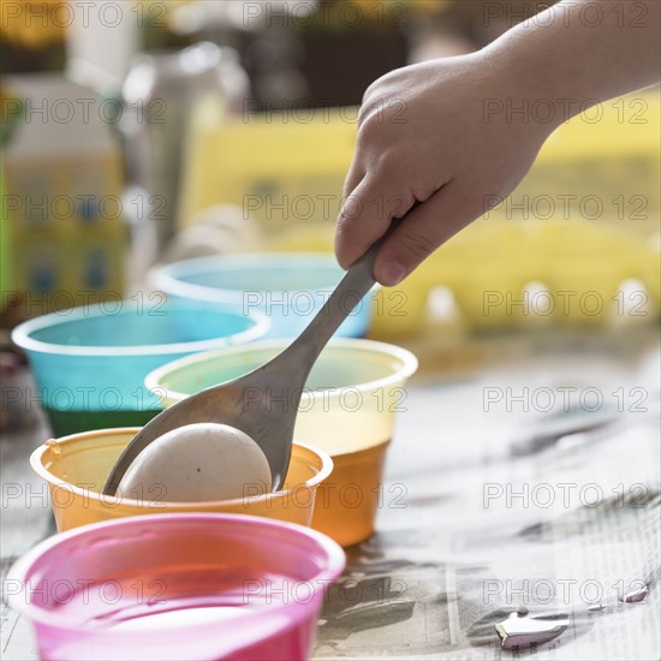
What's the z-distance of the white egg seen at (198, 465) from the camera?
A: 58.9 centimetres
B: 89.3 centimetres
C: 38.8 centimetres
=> A: 58.9 centimetres
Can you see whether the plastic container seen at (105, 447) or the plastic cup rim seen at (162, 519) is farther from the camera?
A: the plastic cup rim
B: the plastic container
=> B: the plastic container
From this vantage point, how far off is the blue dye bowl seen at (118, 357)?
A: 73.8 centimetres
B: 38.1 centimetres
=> A: 73.8 centimetres
